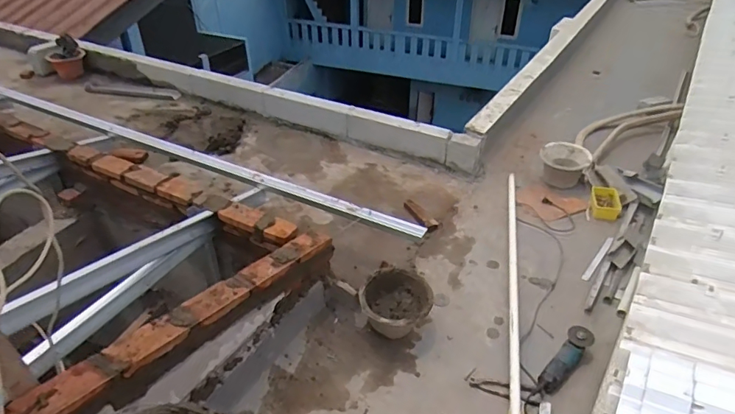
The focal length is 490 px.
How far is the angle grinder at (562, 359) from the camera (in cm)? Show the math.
Edges: (586, 328), (544, 393)
Real size ≈ 25.6 cm
Size in the image = sqrt((586 - 544)^2 + (393 - 328)^2) = 77 px
Depth = focal length * real size / size in the image = 490 * 25.6 / 77 = 162.9 cm
